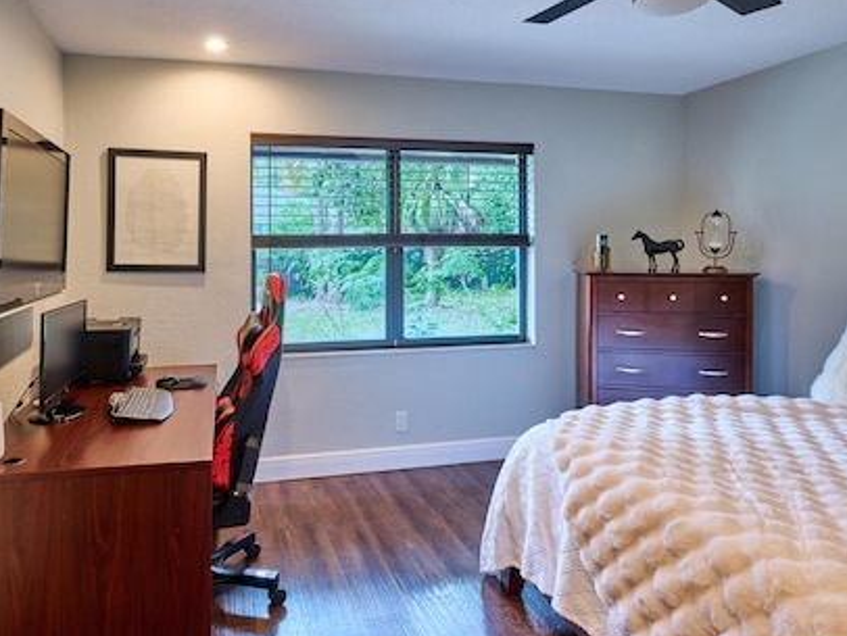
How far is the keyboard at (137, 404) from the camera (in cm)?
226.8
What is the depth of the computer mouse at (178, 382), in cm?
276.0
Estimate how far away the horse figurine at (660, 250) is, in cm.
368.8
